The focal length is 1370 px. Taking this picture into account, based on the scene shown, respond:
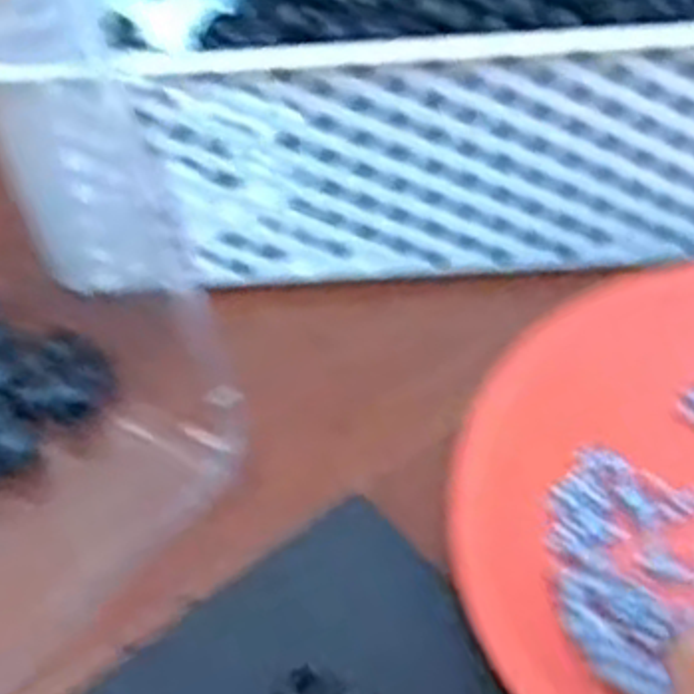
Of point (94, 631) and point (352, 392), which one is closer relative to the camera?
point (94, 631)

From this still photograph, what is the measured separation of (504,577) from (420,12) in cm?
25.2

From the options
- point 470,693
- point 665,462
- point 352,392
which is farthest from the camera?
point 352,392

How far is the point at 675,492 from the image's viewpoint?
1.366 feet

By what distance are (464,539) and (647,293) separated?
0.373 ft

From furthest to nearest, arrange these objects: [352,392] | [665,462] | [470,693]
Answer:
[352,392] > [665,462] > [470,693]

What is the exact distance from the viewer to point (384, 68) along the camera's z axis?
40.7cm

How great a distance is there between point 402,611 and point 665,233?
0.165 metres

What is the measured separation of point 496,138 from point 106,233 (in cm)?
13.6

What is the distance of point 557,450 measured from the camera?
422 mm

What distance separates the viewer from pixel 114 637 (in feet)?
1.337

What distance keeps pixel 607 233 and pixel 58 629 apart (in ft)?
0.721

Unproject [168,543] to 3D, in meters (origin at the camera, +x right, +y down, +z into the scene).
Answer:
(-0.054, 0.059, 0.424)

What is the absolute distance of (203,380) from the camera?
47.0 cm

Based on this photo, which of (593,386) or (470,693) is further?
(593,386)

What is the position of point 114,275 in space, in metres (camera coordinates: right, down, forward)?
(-0.080, -0.025, 0.475)

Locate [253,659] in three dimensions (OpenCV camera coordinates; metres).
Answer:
(-0.025, 0.085, 0.387)

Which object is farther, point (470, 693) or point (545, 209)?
point (545, 209)

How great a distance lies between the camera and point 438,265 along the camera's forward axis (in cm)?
48.2

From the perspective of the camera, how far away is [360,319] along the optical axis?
0.492 meters

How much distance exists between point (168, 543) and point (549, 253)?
0.164m

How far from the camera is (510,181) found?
45.0 centimetres

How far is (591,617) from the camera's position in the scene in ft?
1.275
